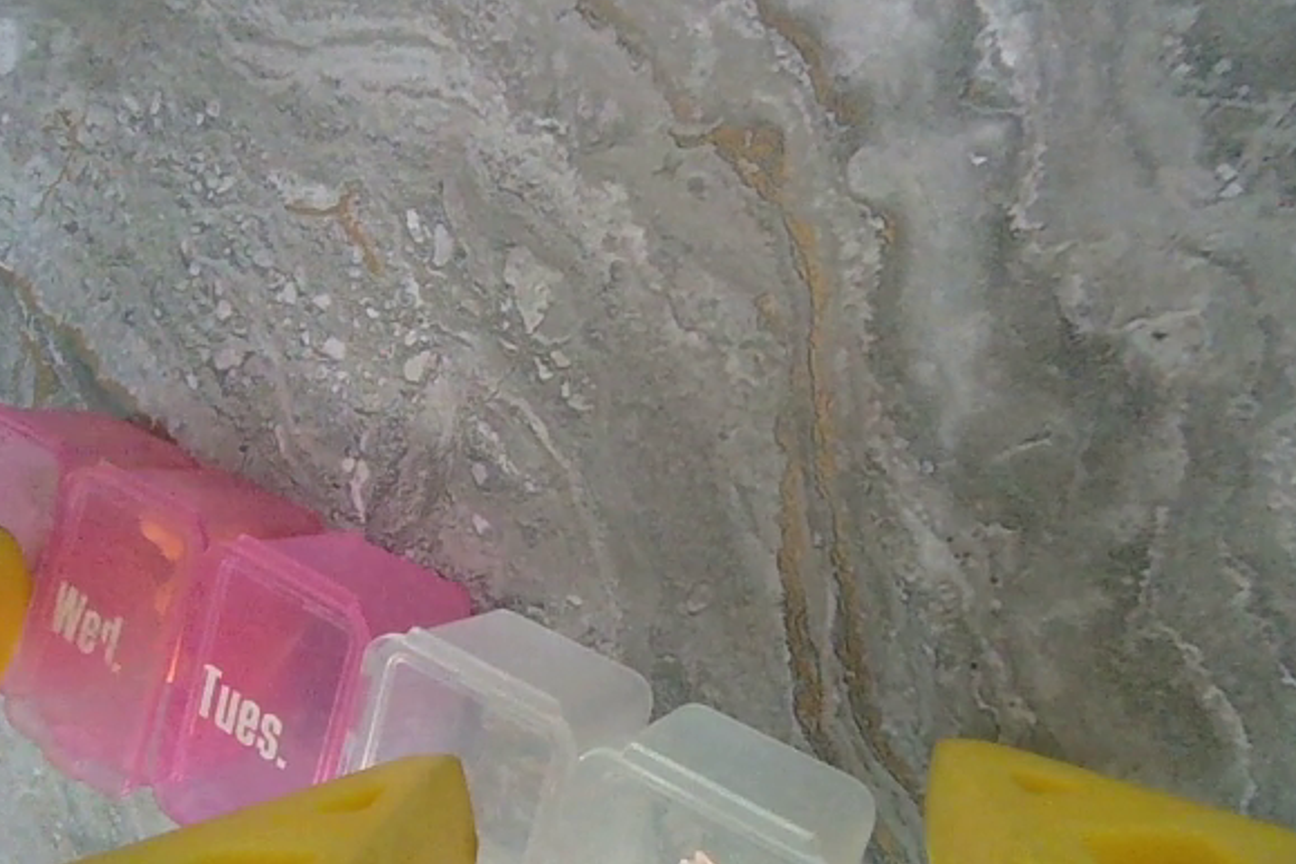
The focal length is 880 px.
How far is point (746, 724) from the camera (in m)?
0.105
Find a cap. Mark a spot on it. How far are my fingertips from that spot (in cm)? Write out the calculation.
Where the fingertips would meet: pixel (697, 788), depth ≈ 9.3 cm
Cap: pixel (285, 612), depth ≈ 10.5 cm
Forward = object depth − fingertip depth = 10.5 − 9.3 = 1.2 cm
Right of the fingertips ≈ -5.0 cm
Down from the fingertips ≈ -1.7 cm
Distance = √(forward² + right² + down²) = √(1.2² + (-5.0)² + (-1.7)²) = 5.4 cm
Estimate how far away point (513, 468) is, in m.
0.117
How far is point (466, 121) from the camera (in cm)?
11.9
